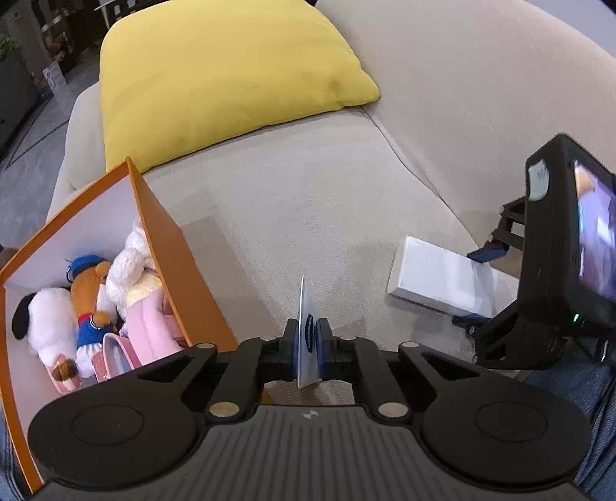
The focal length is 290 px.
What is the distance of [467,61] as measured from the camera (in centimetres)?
23.0

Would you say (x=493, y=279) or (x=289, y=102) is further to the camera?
(x=289, y=102)

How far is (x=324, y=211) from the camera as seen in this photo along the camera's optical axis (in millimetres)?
313

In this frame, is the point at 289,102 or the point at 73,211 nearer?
the point at 73,211

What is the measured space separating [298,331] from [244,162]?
0.954 ft

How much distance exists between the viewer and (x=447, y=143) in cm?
29.7

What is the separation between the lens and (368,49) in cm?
34.5

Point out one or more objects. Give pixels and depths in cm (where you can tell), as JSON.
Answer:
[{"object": "yellow cushion", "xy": [216, 81], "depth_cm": 32.4}, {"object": "white Vaseline tube", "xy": [307, 339]}, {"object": "orange box", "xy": [173, 247]}, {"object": "white box", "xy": [443, 278], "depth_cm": 24.5}, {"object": "beige sofa", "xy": [308, 212], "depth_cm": 31.3}]

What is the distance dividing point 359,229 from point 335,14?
40.4 cm

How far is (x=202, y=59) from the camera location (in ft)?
1.048

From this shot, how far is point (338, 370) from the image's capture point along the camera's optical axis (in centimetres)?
9.9

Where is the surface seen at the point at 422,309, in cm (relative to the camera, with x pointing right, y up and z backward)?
(10.6, -5.0, -25.9)

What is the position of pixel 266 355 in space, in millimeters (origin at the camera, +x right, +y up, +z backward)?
(-16, -35, -97)

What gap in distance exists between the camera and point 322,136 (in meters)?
0.376

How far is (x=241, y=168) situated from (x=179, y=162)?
10.3 cm

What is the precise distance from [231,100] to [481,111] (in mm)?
308

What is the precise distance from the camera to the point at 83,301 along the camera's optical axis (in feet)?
0.651

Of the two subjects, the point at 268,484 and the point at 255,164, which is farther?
the point at 255,164
